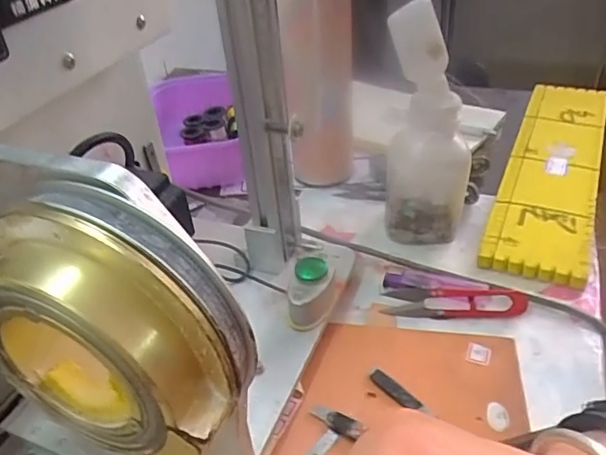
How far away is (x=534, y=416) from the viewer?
34.4 cm

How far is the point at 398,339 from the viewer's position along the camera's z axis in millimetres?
396

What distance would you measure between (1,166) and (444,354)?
0.968ft

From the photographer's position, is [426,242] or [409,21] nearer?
[409,21]

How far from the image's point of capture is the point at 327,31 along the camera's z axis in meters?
0.482

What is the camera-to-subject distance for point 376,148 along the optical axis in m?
0.596

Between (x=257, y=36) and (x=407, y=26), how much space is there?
0.118 metres

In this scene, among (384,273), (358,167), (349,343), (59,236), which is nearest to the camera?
(59,236)

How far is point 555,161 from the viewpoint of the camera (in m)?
0.548

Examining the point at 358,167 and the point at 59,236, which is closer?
the point at 59,236

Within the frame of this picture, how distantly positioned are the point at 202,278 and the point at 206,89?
489 millimetres

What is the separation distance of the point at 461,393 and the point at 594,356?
0.317 ft

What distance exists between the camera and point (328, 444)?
334 millimetres

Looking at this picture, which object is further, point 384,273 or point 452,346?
point 384,273

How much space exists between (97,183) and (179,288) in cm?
5.1

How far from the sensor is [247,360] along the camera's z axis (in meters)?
0.220

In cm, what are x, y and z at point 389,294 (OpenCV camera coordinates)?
(6.6, 5.1, 42.6)

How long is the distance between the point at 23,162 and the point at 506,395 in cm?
30.8

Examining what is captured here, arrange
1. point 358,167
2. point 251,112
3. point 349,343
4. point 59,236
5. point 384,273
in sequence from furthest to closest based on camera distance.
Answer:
point 358,167, point 384,273, point 349,343, point 251,112, point 59,236

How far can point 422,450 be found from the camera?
0.495ft

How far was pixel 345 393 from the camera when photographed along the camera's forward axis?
36.2cm

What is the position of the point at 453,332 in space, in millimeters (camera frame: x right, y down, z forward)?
(108, 75, 400)

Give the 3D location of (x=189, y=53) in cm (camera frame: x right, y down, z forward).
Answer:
(-16.7, -25.4, 80.4)
